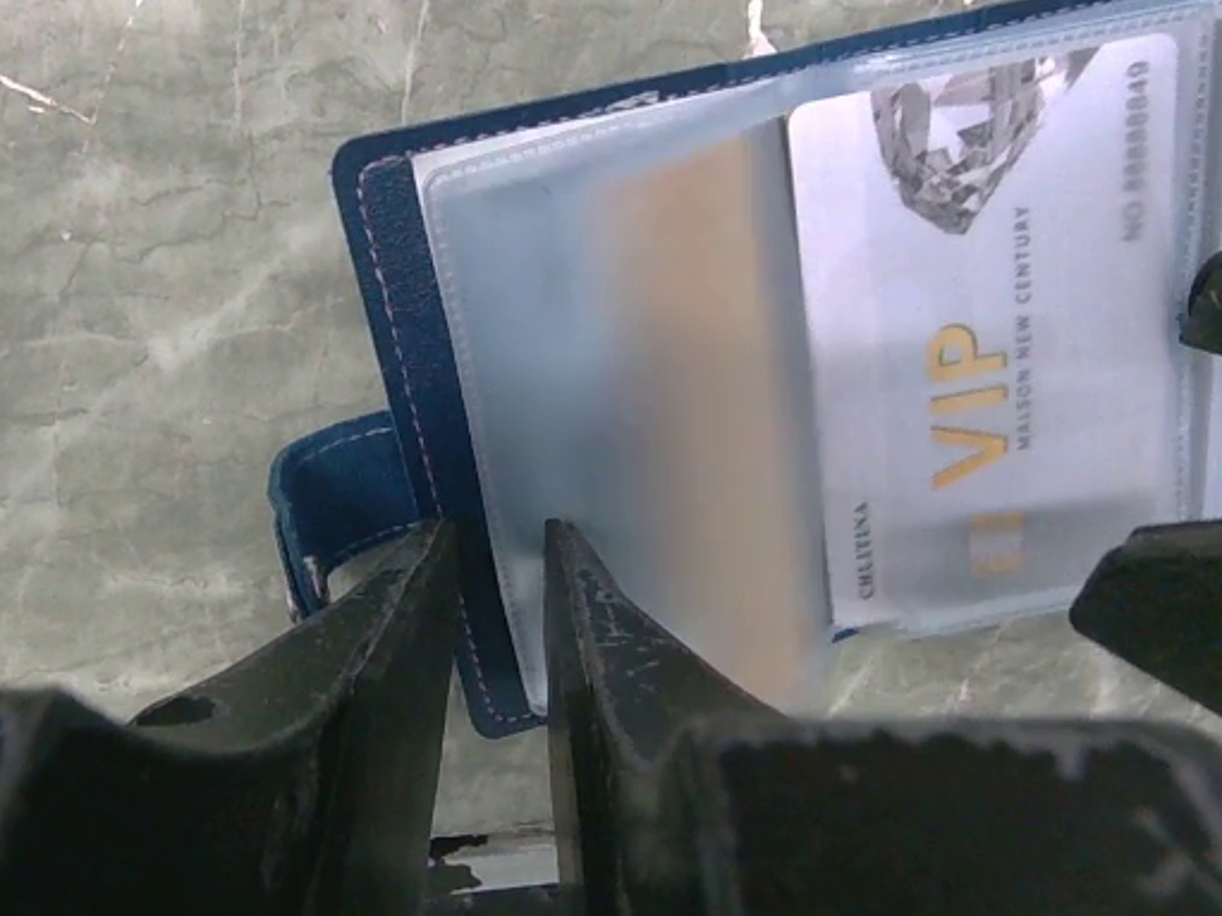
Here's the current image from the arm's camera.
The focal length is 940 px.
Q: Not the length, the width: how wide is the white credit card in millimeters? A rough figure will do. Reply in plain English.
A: 58 mm or so.
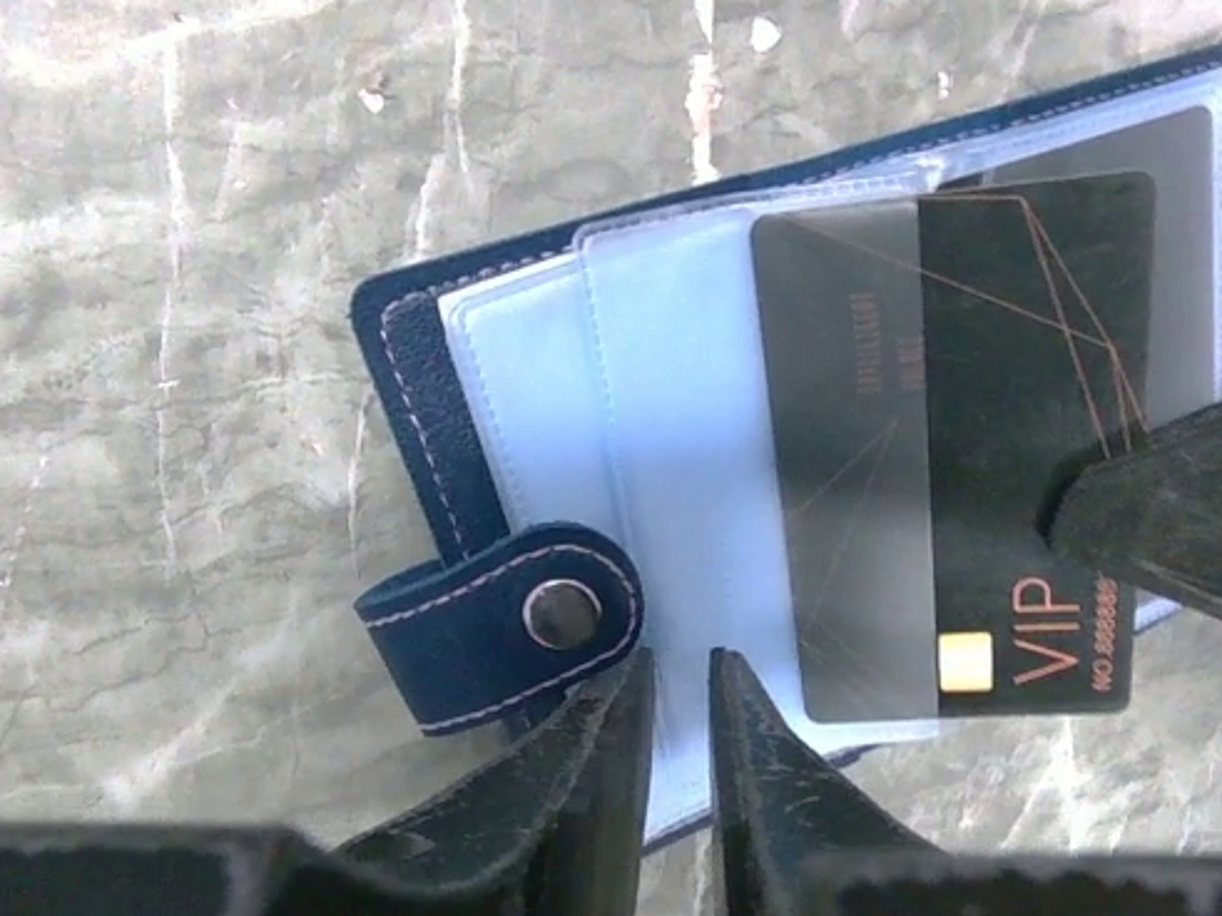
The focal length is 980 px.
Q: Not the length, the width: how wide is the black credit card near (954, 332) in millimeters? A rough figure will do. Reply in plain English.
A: 53 mm or so.
